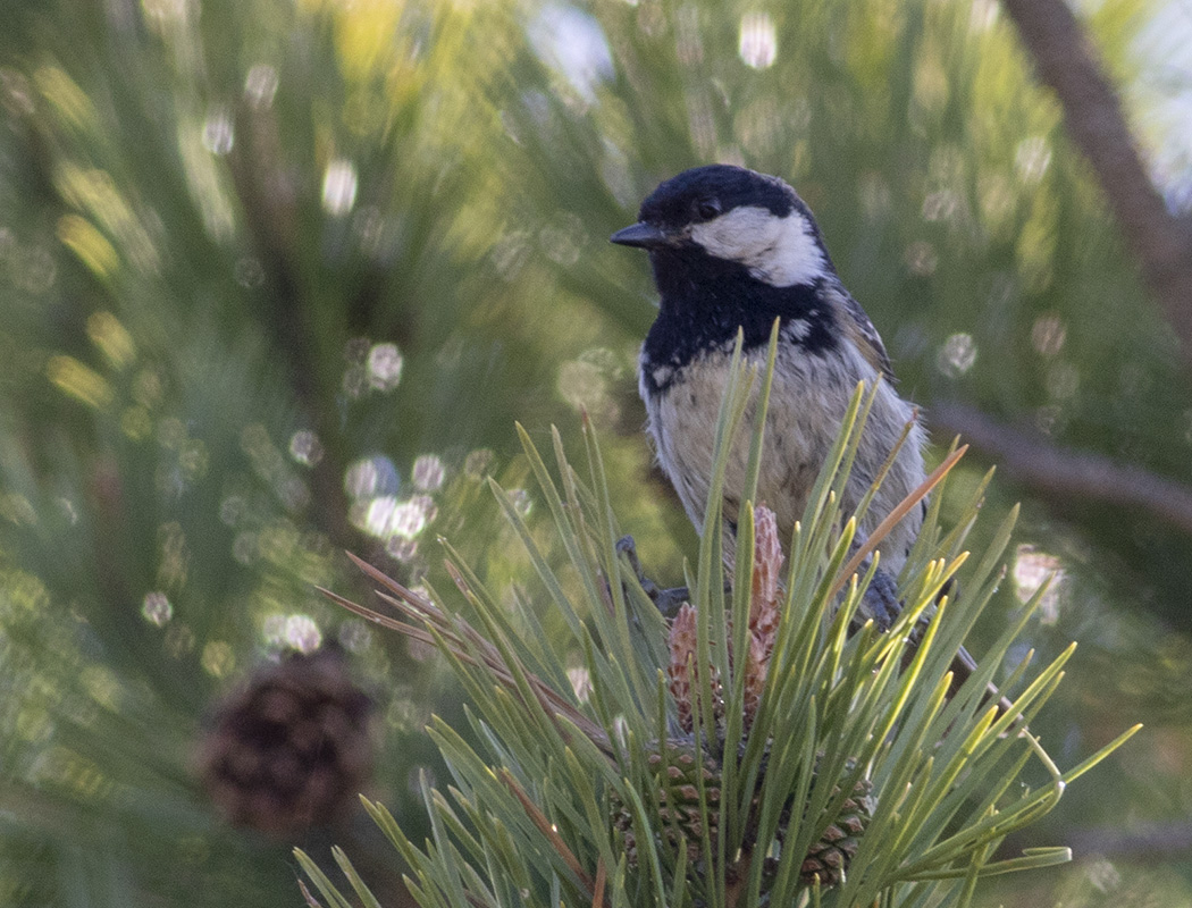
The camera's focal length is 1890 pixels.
**Estimate the camera's range to the coal tit seen at (817, 354).**
29 centimeters

**What distance separates point (41, 674) from the coal tit seen at (817, 354)?**
13 centimeters

**Which is the more distant of point (41, 674) and point (862, 15)?**
point (862, 15)

**what depth is point (114, 585) at**
22 centimeters

**Compute the depth of point (215, 633) in camera coordinates.**
23 centimeters

